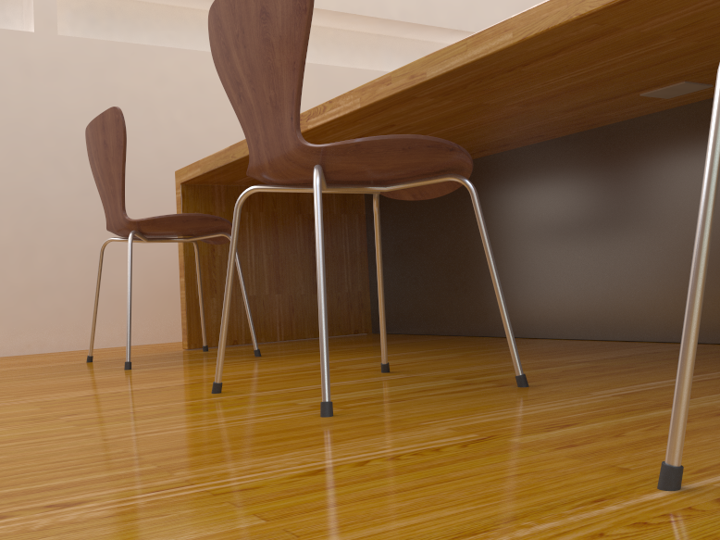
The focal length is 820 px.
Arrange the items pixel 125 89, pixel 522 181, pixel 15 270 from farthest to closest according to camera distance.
pixel 125 89, pixel 15 270, pixel 522 181

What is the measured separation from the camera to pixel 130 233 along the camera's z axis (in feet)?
7.19

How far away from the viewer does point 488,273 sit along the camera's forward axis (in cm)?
253

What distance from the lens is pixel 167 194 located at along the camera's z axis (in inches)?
131

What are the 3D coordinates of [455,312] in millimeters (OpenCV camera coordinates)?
(313, 139, 2679)

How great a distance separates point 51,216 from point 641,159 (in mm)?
2154

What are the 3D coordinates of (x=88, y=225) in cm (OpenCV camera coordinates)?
(-104, -17, 317)

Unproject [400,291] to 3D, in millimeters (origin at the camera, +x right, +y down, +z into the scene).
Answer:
(145, 76, 2950)

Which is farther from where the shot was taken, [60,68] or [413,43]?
[413,43]

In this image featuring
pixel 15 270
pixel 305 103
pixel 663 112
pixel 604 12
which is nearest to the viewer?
pixel 604 12

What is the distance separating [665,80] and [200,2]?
248cm

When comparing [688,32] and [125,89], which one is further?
[125,89]

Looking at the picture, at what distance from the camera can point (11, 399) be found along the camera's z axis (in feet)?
5.15

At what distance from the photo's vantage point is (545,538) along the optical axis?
0.55 meters

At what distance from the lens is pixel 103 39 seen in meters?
3.45

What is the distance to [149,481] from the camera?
2.60 ft

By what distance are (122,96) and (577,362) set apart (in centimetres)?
230

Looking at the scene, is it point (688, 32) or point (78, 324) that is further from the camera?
point (78, 324)

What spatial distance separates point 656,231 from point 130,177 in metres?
2.09

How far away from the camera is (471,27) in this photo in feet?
13.8

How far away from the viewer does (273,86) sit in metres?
1.28

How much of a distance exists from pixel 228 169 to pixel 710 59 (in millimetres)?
1469

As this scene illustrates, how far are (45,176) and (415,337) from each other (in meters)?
1.53
